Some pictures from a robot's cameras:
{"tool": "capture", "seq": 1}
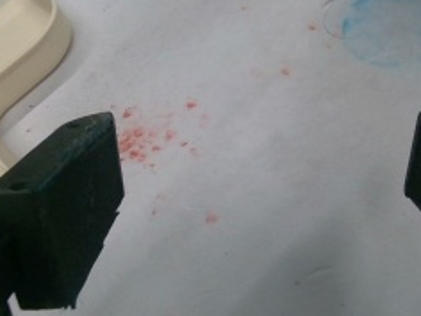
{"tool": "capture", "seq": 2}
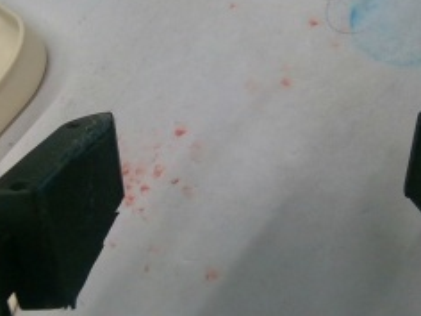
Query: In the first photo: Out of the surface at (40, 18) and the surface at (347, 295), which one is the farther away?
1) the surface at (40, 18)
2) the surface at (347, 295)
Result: 1
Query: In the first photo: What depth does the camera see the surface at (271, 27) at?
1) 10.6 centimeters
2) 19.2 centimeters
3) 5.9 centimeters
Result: 2
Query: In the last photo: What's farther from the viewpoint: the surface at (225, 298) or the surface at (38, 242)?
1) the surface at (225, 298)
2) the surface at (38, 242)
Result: 1
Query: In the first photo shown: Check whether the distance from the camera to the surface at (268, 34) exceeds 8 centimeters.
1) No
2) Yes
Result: 2
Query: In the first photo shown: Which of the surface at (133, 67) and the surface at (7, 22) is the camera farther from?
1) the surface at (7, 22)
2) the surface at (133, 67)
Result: 1
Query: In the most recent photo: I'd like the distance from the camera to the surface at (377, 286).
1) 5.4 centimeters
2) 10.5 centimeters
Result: 2
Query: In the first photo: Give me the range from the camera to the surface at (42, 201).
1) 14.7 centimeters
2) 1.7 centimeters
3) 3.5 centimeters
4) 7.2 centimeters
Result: 4
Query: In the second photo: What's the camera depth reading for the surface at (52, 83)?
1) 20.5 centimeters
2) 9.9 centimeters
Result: 1
